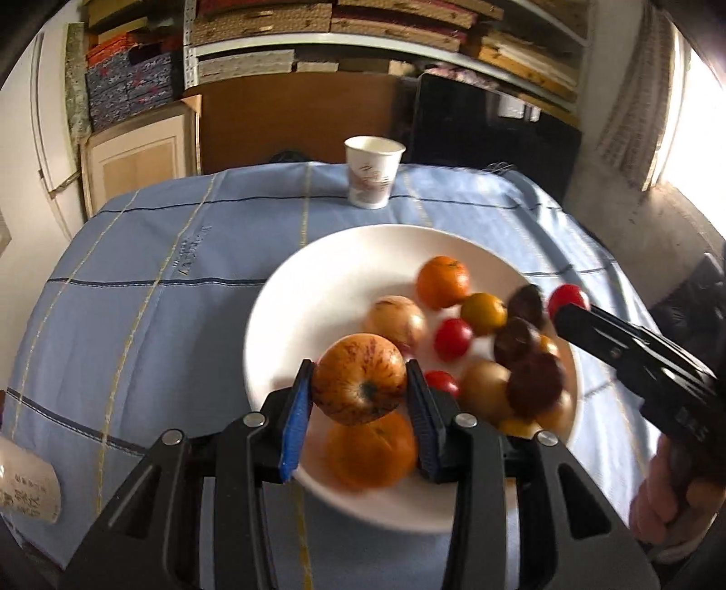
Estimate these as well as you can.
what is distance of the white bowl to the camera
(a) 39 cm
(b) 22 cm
(b) 22 cm
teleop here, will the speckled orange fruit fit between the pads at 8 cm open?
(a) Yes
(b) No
(a) Yes
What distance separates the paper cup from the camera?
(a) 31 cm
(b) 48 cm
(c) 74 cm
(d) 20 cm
(a) 31 cm
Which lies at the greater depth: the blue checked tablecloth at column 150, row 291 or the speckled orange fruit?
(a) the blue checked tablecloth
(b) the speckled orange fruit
(a) the blue checked tablecloth
